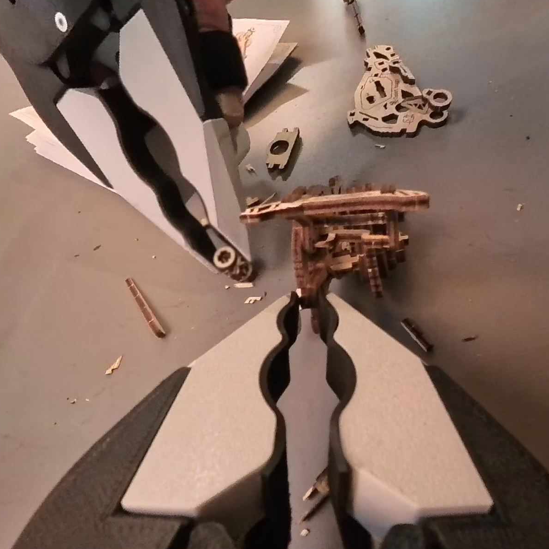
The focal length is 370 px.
The actual distance between the spot at pixel column 398, row 138 and the spot at pixel column 396, row 380 is close to 19.4 cm.
The distance of the spot at pixel column 240, row 502 from the spot at pixel column 55, row 269 is about 25.2 cm.
Seen from the camera, the spot at pixel column 55, row 269 lies at a depth of 26.9 cm.
